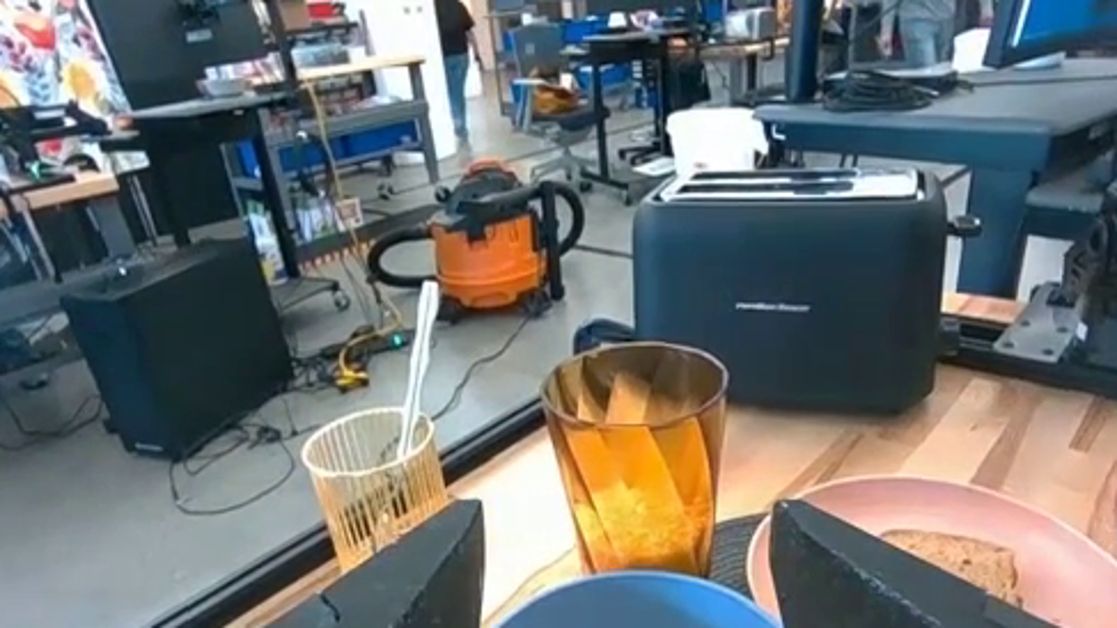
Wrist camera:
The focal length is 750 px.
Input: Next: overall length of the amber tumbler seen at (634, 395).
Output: 116 mm.
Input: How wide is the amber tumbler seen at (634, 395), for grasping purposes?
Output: 77 mm.
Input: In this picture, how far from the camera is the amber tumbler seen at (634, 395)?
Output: 403 mm.
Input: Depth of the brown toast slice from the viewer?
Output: 440 mm.
